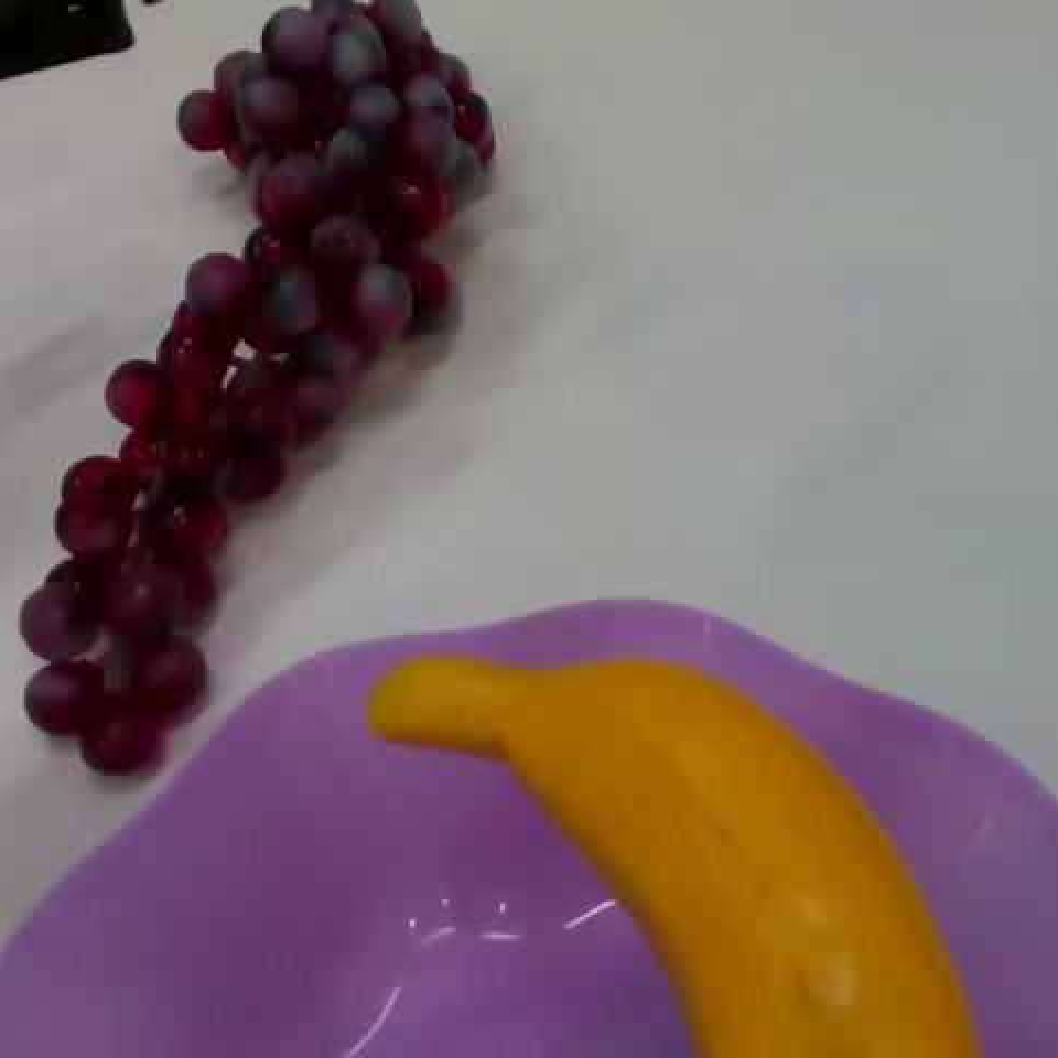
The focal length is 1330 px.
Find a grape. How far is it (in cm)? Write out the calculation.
Location: (54, 627)
Edge pixels: (34, 594), (77, 655)
Size in the image = sqrt((77 - 34)**2 + (655 - 594)**2) = 75 px
Actual size ~ 1.8 cm
Depth = focal length * actual size / size in the image = 1330 * 1.8 / 75 = 31.9 cm
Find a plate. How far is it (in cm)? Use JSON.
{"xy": [329, 893], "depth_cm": 27.3}
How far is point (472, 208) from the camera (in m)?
0.428
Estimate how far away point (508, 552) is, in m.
0.349
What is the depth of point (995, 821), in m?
0.260
